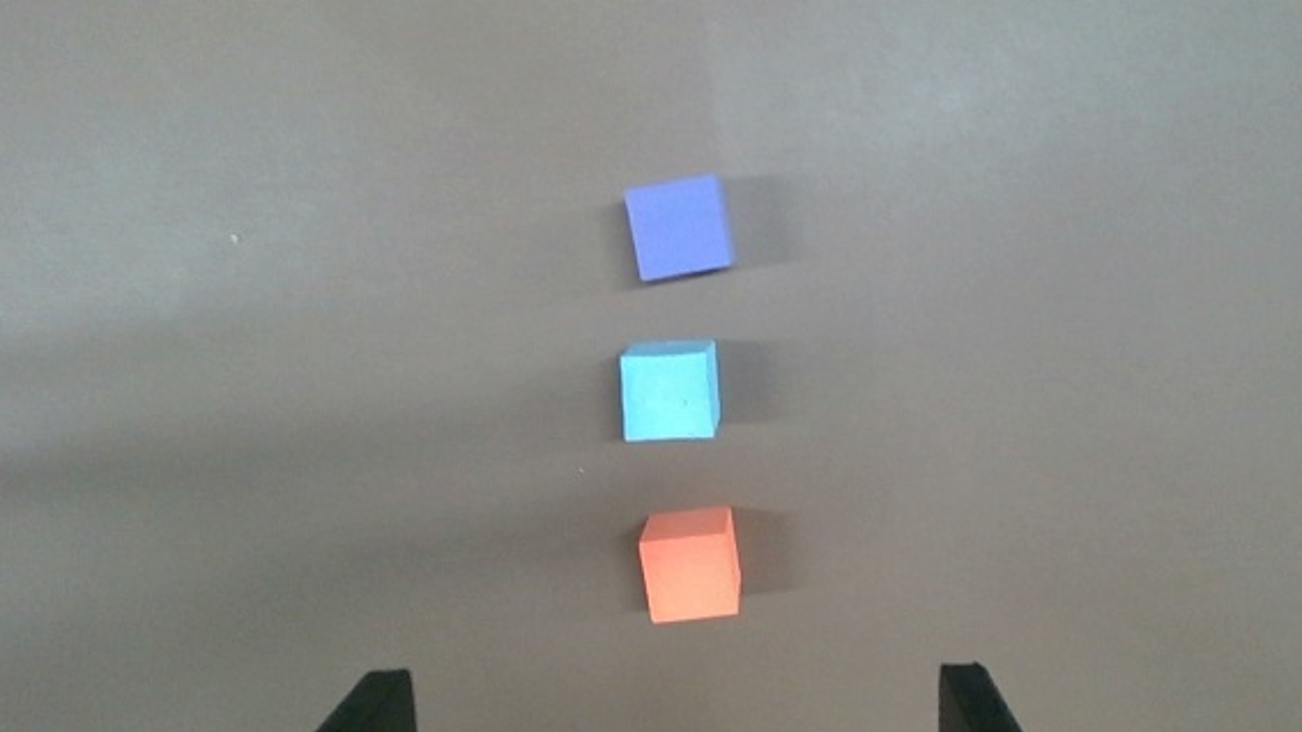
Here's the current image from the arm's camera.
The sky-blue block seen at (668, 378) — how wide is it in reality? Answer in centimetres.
6.5
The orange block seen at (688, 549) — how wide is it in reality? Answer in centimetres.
6.8
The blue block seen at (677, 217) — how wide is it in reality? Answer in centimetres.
6.3
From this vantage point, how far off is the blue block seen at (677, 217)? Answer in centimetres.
58.8
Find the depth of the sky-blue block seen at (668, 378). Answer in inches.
23.5
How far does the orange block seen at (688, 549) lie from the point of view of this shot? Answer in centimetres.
62.4
